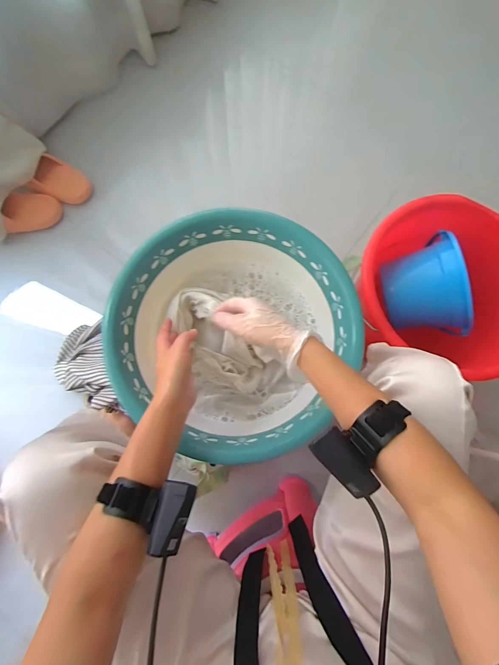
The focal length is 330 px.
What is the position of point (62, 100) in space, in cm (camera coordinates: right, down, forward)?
(-54.2, -67.1, 94.4)

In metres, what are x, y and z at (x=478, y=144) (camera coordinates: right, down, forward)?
(1.113, -0.917, 1.586)

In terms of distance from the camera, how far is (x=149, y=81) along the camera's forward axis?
44.43 inches

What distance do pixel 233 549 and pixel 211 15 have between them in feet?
5.272

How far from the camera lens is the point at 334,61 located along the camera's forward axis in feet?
5.484

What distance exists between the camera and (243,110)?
169.8 centimetres

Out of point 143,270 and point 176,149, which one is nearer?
point 143,270

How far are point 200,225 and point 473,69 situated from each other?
1729 mm

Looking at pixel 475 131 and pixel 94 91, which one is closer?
pixel 94 91

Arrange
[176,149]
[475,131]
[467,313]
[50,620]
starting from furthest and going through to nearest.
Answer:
[475,131] → [176,149] → [467,313] → [50,620]

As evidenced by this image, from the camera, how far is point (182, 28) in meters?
1.087

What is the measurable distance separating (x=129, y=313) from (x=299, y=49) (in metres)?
1.732

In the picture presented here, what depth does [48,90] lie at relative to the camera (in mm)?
895

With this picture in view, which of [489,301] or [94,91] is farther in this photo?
[94,91]

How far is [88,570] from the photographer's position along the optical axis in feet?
0.995

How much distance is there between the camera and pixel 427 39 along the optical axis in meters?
1.501

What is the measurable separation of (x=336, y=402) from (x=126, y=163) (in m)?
1.257

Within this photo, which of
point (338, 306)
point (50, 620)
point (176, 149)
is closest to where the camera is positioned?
point (50, 620)

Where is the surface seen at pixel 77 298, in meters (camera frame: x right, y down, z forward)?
(-0.698, -0.137, 1.320)

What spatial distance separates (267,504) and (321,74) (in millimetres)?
2008

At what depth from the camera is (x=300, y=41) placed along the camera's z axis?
1.519 m

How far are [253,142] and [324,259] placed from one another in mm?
1647

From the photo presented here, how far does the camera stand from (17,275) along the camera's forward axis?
39.95 inches
